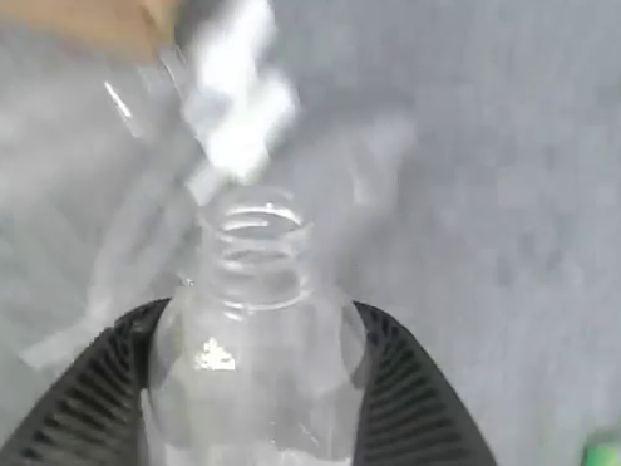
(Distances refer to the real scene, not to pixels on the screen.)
The point at (433, 103) lies at a distance from the point at (368, 79) of about 1.3 inches.
The depth of the point at (334, 34) is 9.4 inches.
Checking the point at (368, 79) against the point at (437, 413), the one with less depth is the point at (437, 413).
From where the picture was taken, the point at (433, 103) is about 10.0 inches away.
Measured point to point, the point at (334, 34) and the point at (605, 128) are 5.6 inches apart.
As for the point at (106, 1) and the point at (605, 128), the farther away is the point at (605, 128).
The point at (38, 335) and the point at (106, 1) sit about 5.2 inches from each other.
